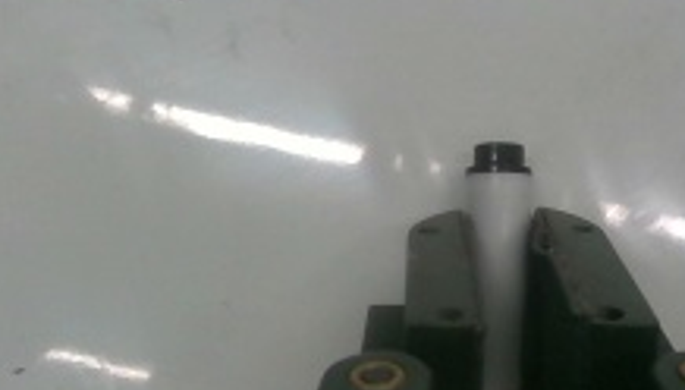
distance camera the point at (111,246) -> 4.7 inches
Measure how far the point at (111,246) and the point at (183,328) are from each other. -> 0.7 inches
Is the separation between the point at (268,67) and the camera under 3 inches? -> No
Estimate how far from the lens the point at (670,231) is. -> 4.2 inches
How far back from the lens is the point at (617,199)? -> 4.2 inches
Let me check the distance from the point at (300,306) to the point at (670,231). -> 2.5 inches
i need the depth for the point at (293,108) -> 4.6 inches
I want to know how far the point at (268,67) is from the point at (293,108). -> 0.3 inches
